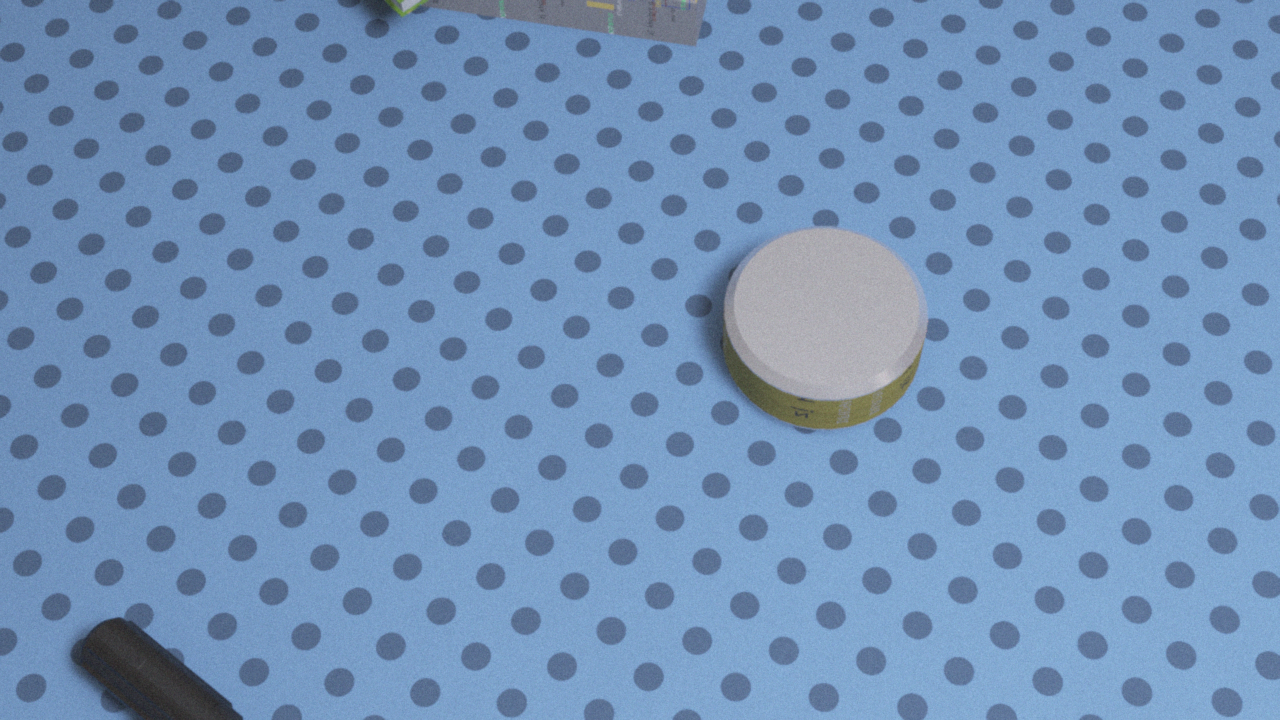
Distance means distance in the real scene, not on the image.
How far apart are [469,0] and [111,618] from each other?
0.343 metres

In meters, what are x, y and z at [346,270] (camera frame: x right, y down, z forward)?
(-0.131, -0.040, 0.821)

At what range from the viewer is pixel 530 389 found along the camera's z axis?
78.9 cm

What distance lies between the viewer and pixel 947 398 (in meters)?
0.783

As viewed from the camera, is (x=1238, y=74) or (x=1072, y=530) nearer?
(x=1072, y=530)

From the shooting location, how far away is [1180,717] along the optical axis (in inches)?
28.02

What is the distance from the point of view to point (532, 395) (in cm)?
78.8

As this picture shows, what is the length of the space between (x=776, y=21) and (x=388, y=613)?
346 millimetres

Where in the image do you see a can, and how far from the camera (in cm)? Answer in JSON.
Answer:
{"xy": [824, 327], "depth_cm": 76.1}

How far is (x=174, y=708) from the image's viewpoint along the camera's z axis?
69.5 cm

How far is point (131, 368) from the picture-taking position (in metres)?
0.798

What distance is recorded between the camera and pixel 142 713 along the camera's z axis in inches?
27.68

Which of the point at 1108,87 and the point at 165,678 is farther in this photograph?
the point at 1108,87

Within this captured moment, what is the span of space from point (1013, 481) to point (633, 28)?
0.285 metres

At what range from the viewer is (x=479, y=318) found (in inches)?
31.80

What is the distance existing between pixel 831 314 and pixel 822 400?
0.126ft

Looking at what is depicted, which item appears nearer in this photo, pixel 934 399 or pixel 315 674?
pixel 315 674

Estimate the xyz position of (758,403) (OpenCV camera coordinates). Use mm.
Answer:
(50, 18, 774)
